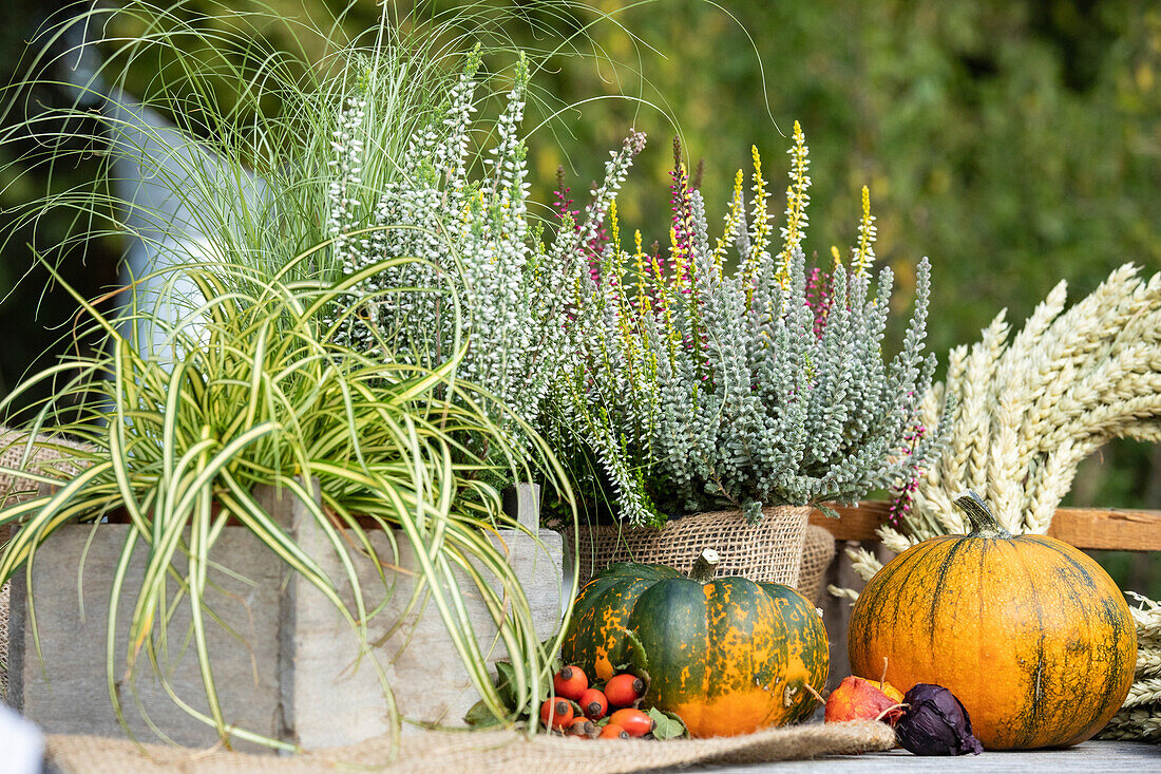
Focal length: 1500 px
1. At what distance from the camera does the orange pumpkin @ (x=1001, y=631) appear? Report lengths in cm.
78.2 cm
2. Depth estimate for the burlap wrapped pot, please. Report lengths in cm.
83.8 cm
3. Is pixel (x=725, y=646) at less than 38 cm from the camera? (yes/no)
no
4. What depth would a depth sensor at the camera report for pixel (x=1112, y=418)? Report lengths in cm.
97.4 cm
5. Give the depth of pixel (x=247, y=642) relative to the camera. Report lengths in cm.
62.7 cm
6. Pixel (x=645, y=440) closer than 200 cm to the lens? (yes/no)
yes
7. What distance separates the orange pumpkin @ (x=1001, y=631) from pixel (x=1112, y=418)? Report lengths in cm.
25.4 cm
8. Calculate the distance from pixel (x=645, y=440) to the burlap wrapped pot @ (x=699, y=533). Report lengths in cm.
6.3 cm
